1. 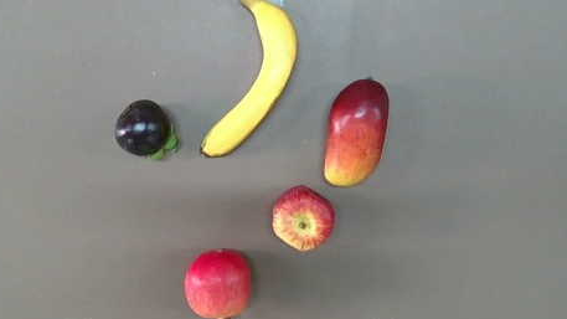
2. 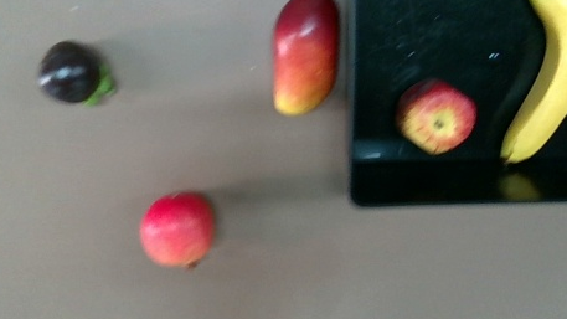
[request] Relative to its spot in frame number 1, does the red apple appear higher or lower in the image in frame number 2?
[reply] higher
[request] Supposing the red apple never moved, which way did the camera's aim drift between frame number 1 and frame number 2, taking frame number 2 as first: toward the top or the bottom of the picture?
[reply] the top
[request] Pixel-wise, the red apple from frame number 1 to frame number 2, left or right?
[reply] right
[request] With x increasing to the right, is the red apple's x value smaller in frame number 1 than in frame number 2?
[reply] yes
